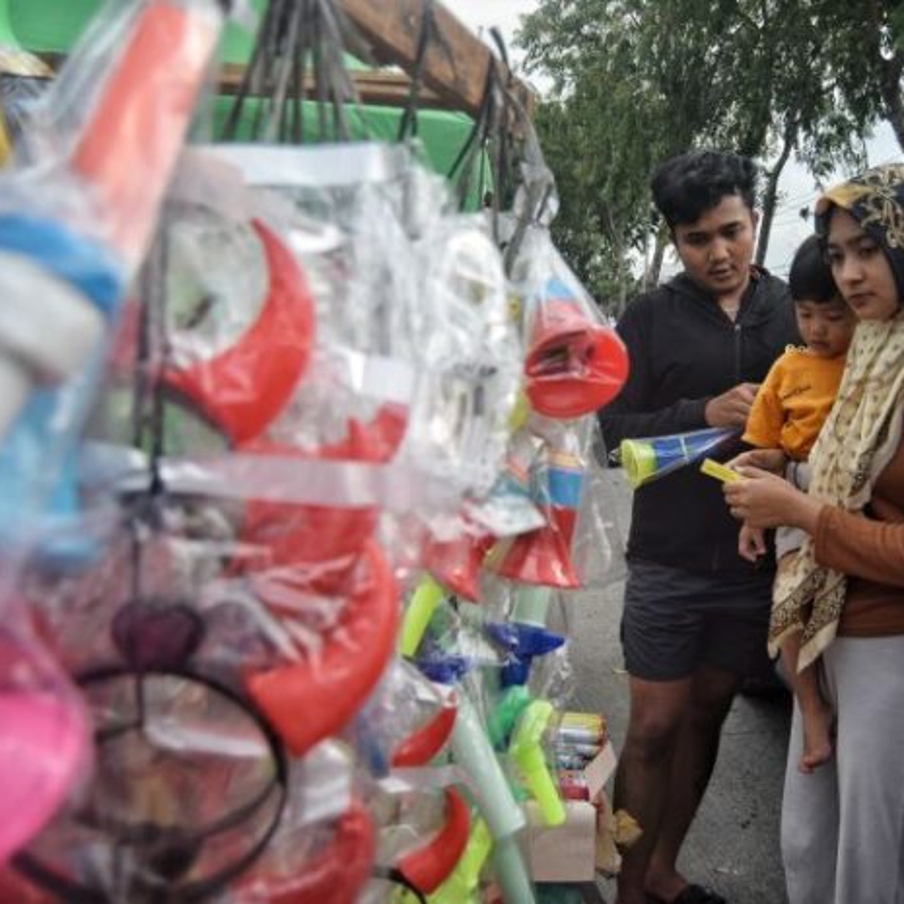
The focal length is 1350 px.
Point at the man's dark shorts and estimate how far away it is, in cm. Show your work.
Pixel: (693, 623)
Endpoints: (623, 619), (766, 625)
Span in pixels = sqrt((766 - 623)^2 + (625 - 619)^2) = 143 px
Actual span: about 31.3 cm
Depth = focal length * actual span / span in pixels = 1350 * 31.3 / 143 = 295.5 cm
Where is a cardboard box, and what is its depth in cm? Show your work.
Pixel: (574, 833)
Endpoints: (547, 881), (615, 753)
Span in pixels = sqrt((615 - 547)^2 + (881 - 753)^2) = 145 px
Actual span: about 26.4 cm
Depth = focal length * actual span / span in pixels = 1350 * 26.4 / 145 = 245.8 cm
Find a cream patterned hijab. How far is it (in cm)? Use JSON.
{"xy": [901, 358], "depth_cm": 223.1}
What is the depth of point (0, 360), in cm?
97.2
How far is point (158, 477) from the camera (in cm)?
112.1
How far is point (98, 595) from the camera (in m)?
1.117
